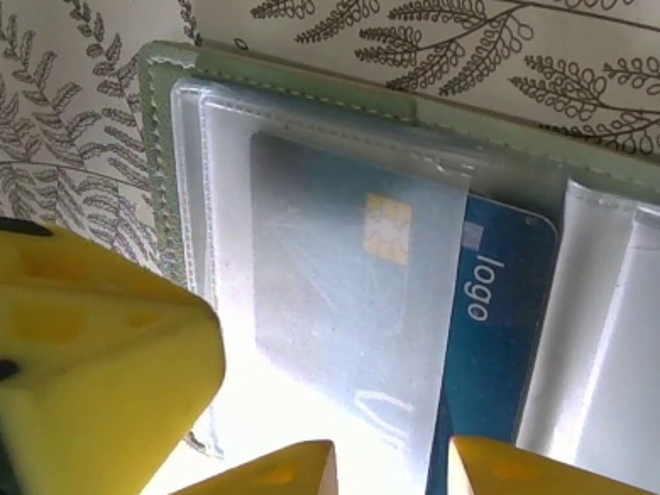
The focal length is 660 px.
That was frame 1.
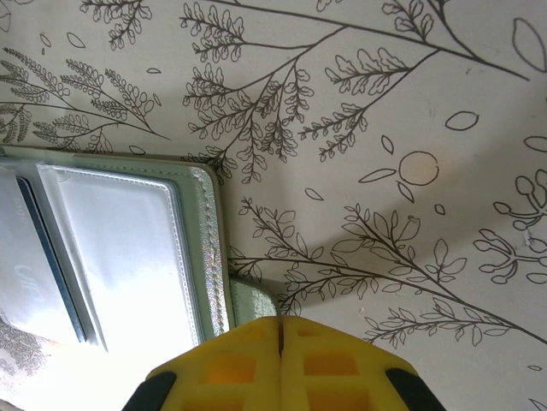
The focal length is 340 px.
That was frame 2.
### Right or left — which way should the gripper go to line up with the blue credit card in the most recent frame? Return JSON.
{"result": "left"}

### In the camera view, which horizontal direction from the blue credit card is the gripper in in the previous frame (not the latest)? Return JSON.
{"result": "left"}

